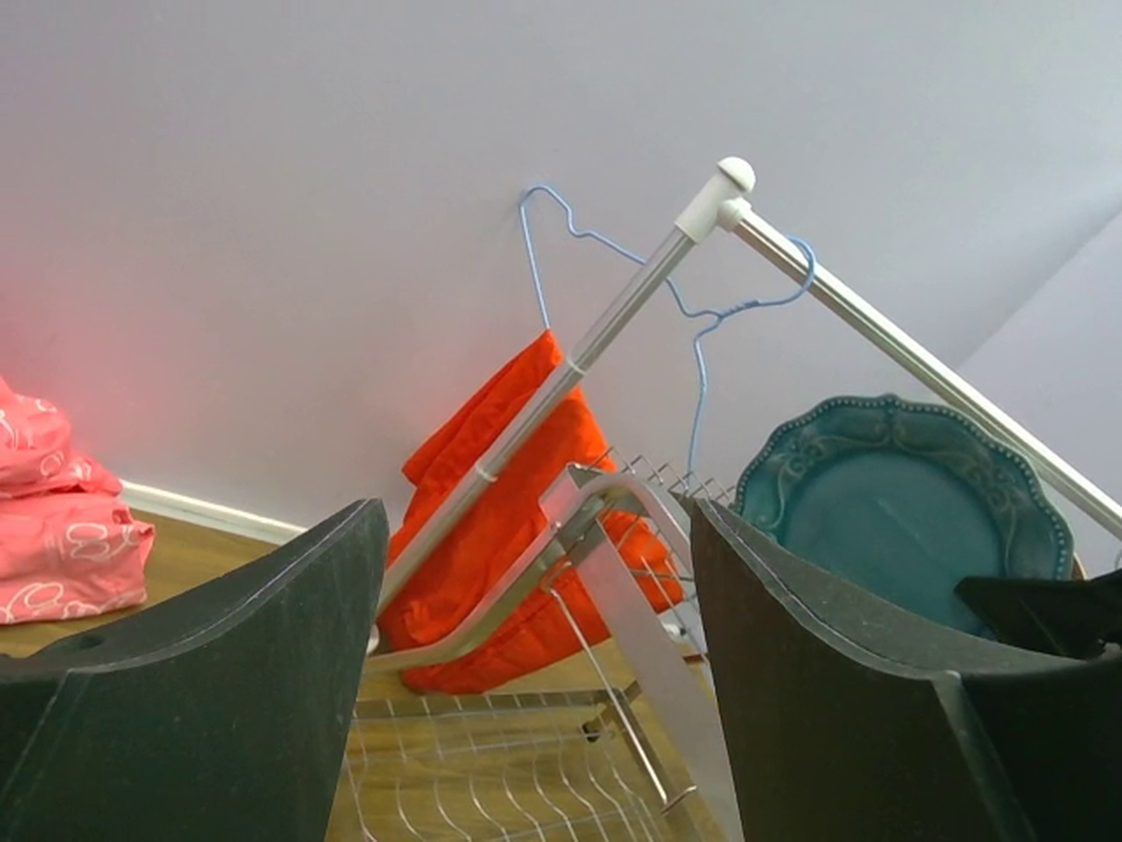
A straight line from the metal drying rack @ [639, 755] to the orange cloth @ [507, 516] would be 33.1 centimeters long.
